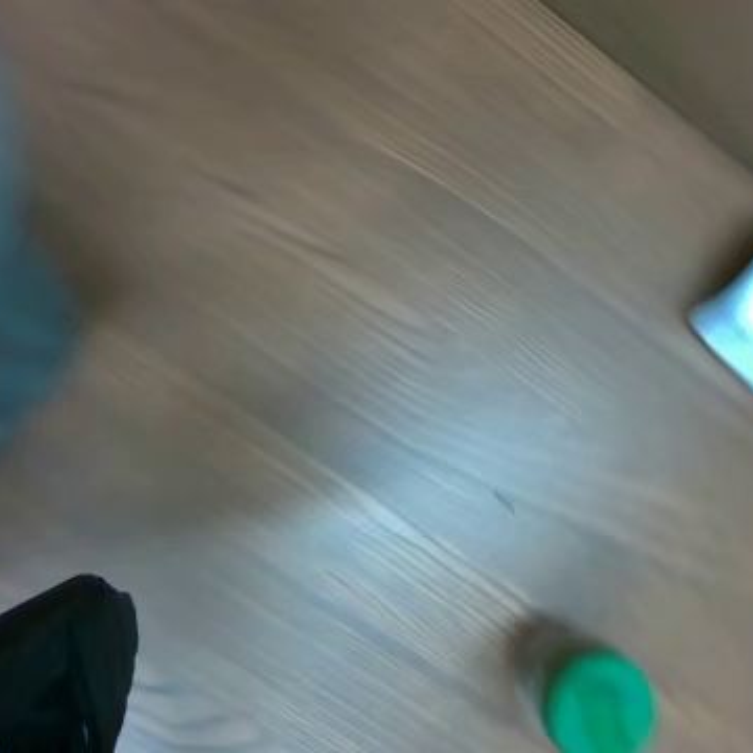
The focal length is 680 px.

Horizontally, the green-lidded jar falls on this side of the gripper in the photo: right
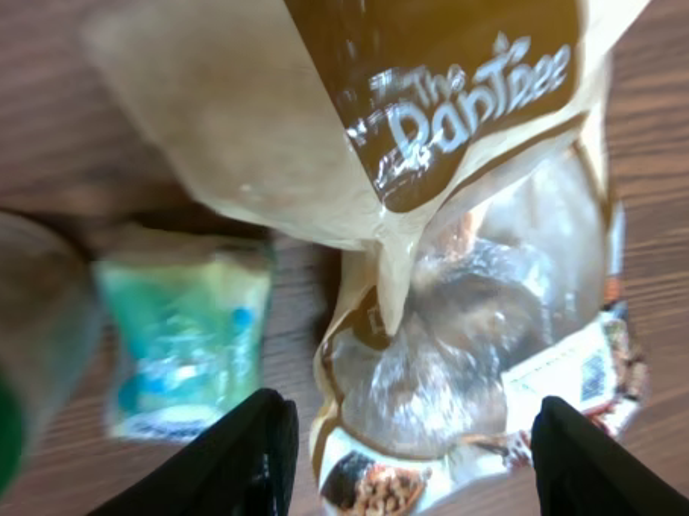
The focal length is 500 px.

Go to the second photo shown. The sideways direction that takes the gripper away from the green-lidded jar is right.
